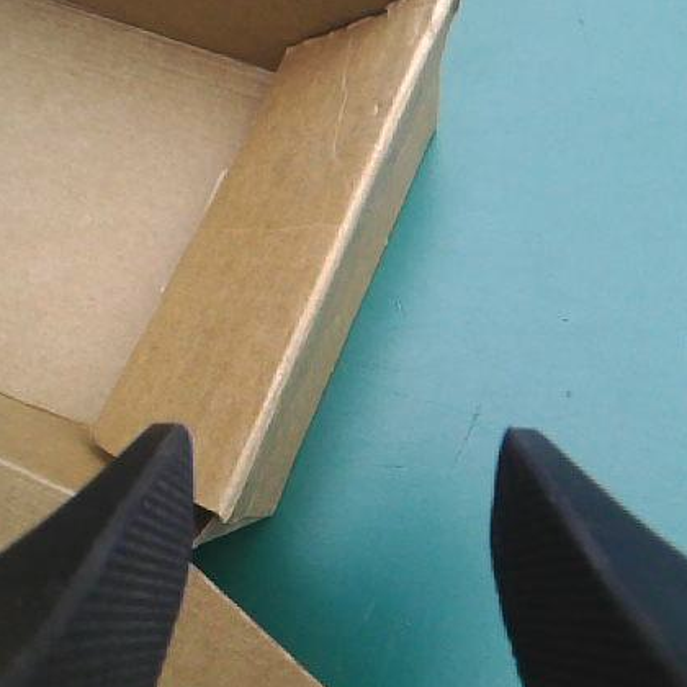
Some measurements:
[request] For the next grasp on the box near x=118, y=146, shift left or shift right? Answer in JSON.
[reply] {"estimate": "left"}
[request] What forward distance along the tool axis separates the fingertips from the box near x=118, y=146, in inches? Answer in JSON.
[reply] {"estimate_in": 10.1}
